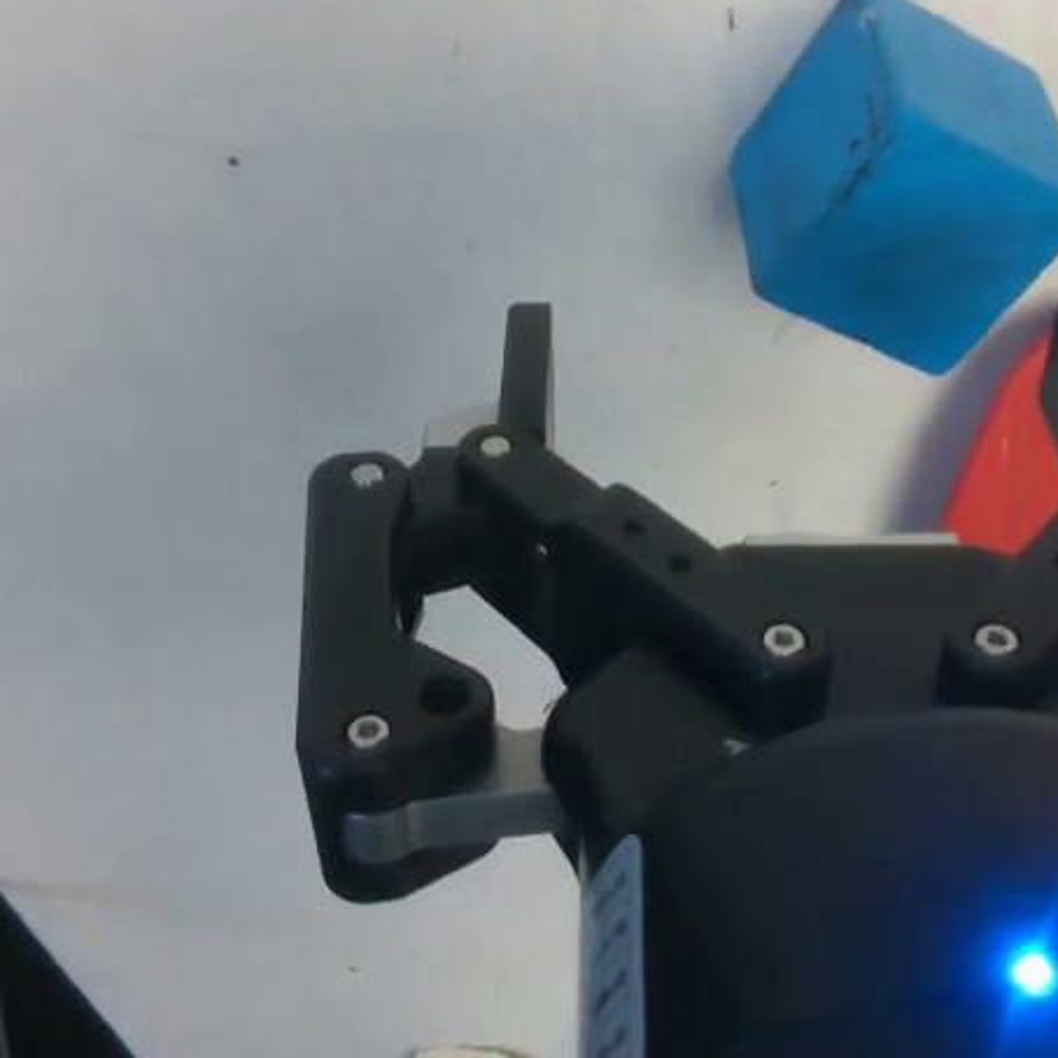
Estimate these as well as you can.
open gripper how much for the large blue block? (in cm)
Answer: 6.7 centimetres
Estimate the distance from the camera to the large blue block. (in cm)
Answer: 26.4 centimetres
